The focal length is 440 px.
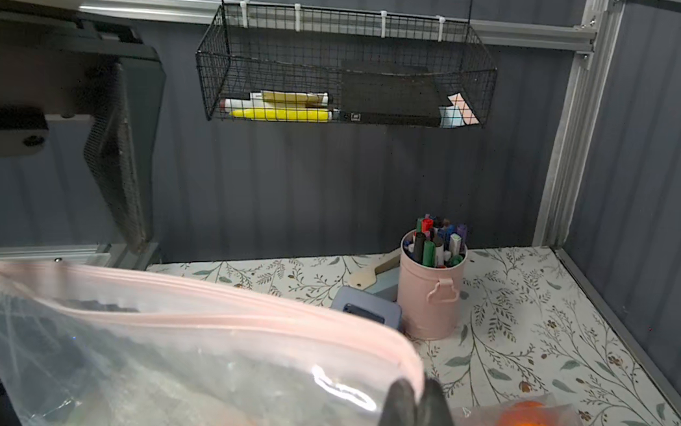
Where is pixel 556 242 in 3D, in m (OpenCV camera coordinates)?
(0.436, 0.055, 0.827)

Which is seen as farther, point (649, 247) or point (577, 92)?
point (577, 92)

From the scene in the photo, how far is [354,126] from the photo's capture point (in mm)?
728

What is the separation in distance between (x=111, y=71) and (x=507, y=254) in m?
0.714

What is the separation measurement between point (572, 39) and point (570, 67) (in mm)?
52

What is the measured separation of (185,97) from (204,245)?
0.805 ft

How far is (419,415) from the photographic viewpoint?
8.4cm

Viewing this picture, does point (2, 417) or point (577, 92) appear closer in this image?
point (2, 417)

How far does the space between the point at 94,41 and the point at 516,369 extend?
1.869 feet

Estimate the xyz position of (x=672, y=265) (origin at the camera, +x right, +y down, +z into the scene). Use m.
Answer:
(0.472, 0.072, 0.558)

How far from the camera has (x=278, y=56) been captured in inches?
25.54

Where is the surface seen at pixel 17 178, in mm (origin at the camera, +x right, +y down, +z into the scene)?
(-477, -56, 763)

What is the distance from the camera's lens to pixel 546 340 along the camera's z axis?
61.6cm

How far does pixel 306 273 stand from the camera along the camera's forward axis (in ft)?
2.470

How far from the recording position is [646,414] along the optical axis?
511mm

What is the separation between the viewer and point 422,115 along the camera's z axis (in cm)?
55.3

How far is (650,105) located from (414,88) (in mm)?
355

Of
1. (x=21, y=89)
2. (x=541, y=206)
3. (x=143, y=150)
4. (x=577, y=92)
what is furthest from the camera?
(x=541, y=206)

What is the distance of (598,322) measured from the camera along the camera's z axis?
0.639m

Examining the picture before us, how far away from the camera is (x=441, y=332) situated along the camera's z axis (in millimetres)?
623

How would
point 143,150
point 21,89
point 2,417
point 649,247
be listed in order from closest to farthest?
point 21,89 < point 143,150 < point 2,417 < point 649,247

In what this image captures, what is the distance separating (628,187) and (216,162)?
670mm

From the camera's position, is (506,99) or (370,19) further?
(506,99)
